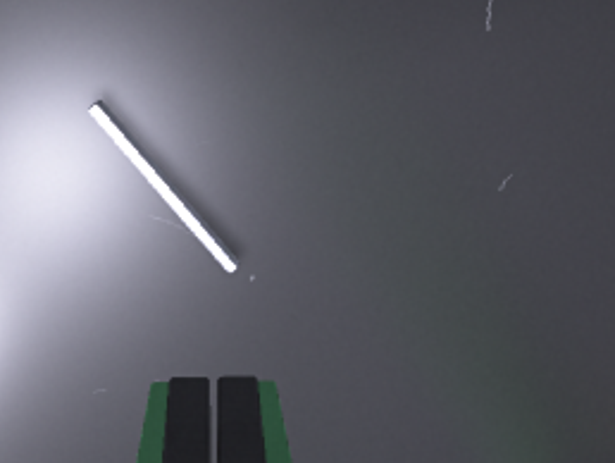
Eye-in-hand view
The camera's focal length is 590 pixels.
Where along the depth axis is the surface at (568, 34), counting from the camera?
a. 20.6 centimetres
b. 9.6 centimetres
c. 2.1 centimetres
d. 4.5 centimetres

a. 20.6 centimetres

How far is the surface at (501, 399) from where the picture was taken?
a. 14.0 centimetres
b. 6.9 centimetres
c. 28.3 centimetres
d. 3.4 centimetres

c. 28.3 centimetres

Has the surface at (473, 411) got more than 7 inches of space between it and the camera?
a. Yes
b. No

a. Yes

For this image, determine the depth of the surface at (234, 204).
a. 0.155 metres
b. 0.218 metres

b. 0.218 metres

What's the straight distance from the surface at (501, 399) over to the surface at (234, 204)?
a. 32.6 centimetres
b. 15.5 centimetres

b. 15.5 centimetres

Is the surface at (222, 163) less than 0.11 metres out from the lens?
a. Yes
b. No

b. No

